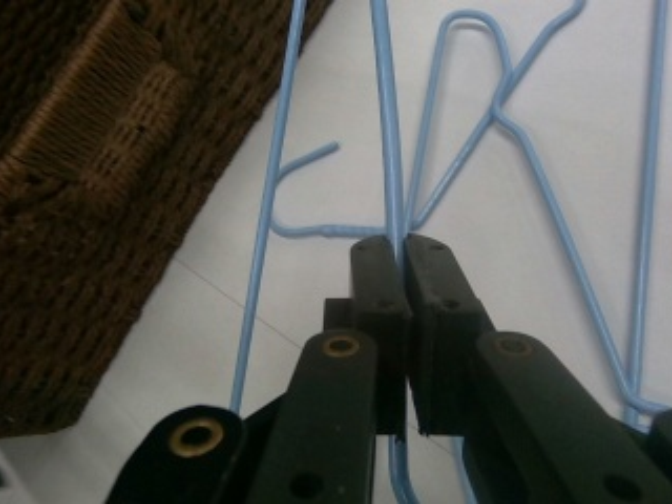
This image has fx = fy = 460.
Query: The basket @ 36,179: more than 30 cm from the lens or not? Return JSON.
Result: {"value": false}
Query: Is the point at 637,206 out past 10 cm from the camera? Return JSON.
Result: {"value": true}
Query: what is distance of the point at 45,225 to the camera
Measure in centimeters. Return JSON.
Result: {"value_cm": 22.4}
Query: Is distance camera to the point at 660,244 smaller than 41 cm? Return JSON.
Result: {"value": true}
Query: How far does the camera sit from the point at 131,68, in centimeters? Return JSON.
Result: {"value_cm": 22.5}
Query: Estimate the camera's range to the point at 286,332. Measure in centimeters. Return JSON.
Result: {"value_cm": 24.8}
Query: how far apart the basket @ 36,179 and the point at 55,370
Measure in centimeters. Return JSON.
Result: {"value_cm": 11.9}
